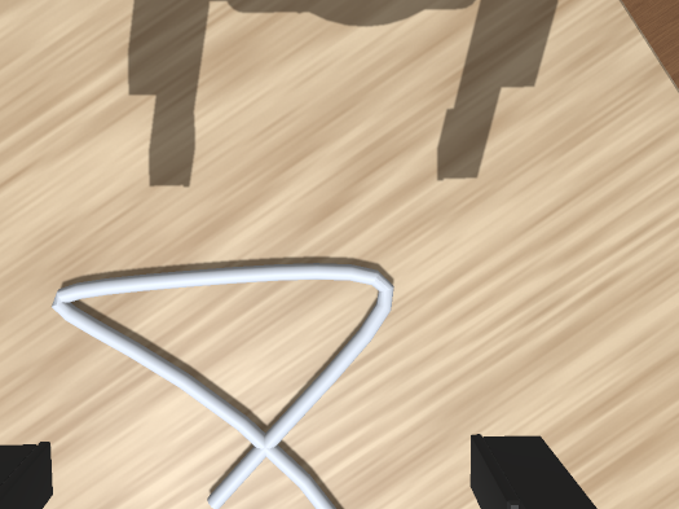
Which way and how far, horizontally and vertically, to line the fingers up with the spot at pixel 616,148?
5 inches right; 3 inches up
how much do we translate the arm in the plane perpendicular to the gripper's axis to target the spot at pixel 236,27
1 inch left; 4 inches up
To get the tool pointing straight at the spot at pixel 115,136, which way do I go and by how much?
2 inches left; 3 inches up
How far must I push the gripper forward so the fingertips line up with the spot at pixel 236,27?
4 inches
In the direction the gripper is pointing, how far off is the spot at pixel 115,136?
4 inches
